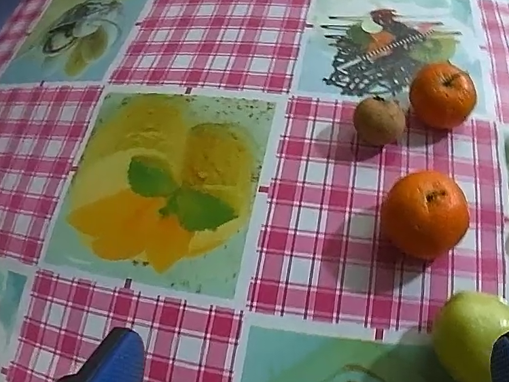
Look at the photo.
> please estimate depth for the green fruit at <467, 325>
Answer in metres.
~0.149 metres.
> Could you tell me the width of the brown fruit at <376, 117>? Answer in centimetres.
~2.6 centimetres.
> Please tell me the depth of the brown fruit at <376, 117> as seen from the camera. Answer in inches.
~8.0 inches.
